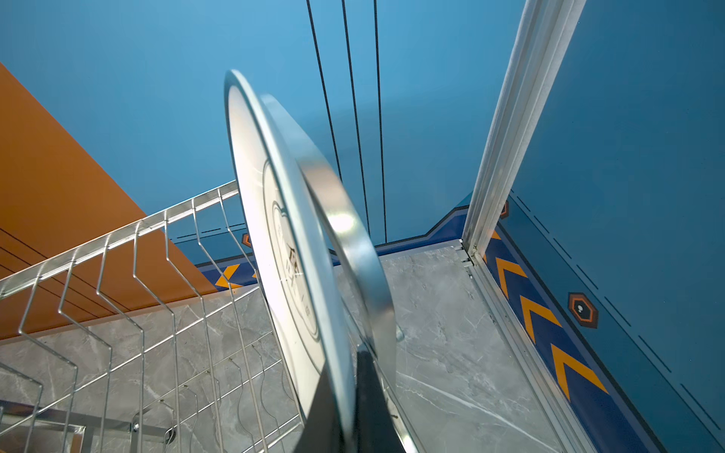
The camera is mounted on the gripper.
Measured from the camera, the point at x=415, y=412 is 381 mm away.
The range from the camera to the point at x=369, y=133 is 382 mm.
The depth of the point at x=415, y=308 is 483 mm.
